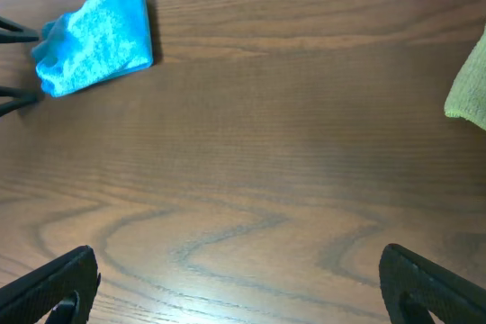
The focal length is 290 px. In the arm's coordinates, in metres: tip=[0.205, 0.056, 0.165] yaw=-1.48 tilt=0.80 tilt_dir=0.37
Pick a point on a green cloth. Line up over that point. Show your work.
Green cloth: pixel (485, 99)
Going straight down, the gripper lands at: (289, 263)
Error right in the picture ≈ 0.169 m
Error up in the picture ≈ 0.128 m
Picture right, in the arm's axes = (cos(yaw), sin(yaw)) = (cos(-1.48), sin(-1.48)) = (0.091, -0.996)
Picture up, in the arm's axes = (-sin(yaw), cos(yaw)) = (0.996, 0.091)
Move = error right × picture right + error up × picture up = 0.169 × (0.091, -0.996) + 0.128 × (0.996, 0.091) = (0.143, -0.157) m
Target = tip + move = (0.205, 0.056) + (0.143, -0.157) = (0.348, -0.101) m
Length of the move = √(0.143² + (-0.157)²) = 0.212 m
Lined up to begin with (within 0.02 m)? 0.212 ≥ 0.02, so no
